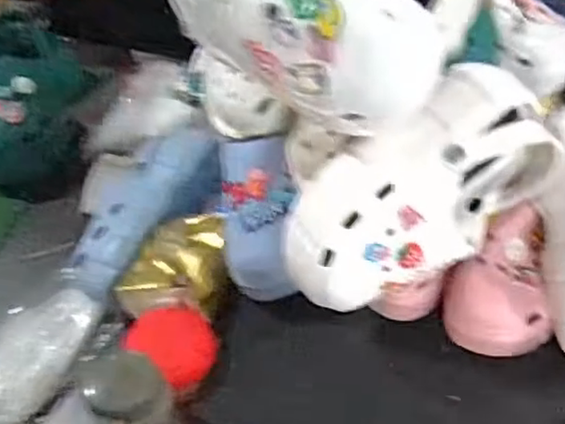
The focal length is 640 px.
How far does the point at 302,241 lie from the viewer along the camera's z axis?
0.56 metres

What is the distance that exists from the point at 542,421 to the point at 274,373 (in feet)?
0.87

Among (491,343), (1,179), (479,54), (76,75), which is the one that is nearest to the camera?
(491,343)

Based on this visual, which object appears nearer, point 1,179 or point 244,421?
point 244,421

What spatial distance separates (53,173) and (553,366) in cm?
76.5

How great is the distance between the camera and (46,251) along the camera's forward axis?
995 millimetres

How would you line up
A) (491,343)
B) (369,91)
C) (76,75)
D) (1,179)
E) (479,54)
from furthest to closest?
(76,75)
(1,179)
(479,54)
(491,343)
(369,91)

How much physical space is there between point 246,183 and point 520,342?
31.8 centimetres

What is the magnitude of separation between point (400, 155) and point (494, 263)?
0.16 m

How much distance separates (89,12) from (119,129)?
212mm

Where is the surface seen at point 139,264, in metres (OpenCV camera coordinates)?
(-0.150, 0.062, 0.720)

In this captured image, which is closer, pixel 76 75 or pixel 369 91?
pixel 369 91

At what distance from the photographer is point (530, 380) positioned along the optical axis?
572 millimetres

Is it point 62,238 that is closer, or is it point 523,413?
point 523,413

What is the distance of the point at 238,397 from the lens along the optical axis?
0.62m

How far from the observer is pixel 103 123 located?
1.04 meters

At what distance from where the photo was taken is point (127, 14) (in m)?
1.14

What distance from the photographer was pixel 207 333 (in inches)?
26.20

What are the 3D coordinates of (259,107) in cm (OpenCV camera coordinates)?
(-1.9, -10.1, 68.8)

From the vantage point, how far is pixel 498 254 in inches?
23.58

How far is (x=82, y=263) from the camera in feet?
2.61

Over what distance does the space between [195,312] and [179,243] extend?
9.4 cm

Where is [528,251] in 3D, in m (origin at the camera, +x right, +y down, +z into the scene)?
(0.240, 0.038, 0.595)
